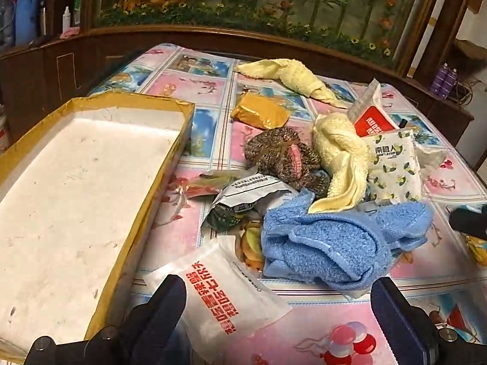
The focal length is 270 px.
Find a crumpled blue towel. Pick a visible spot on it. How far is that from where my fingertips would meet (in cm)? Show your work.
Where the fingertips would meet: at (277, 281), depth ≈ 13.1 cm
Crumpled blue towel: at (337, 241), depth ≈ 16.1 cm
Ahead = object depth − fingertip depth = 16.1 − 13.1 = 3.0 cm
Right of the fingertips ≈ 3.7 cm
Down from the fingertips ≈ -1.7 cm
Straight-line distance = √(ahead² + right² + down²) = √(3.0² + 3.7² + (-1.7)²) = 5.1 cm
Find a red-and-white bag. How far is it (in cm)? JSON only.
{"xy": [374, 121], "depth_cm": 25.0}
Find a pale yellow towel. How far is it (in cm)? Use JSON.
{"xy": [341, 160], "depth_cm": 23.0}
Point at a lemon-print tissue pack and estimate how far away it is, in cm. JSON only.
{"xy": [393, 166], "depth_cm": 23.3}
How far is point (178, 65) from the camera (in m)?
0.462
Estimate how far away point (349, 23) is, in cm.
112.8
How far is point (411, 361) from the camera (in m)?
0.066
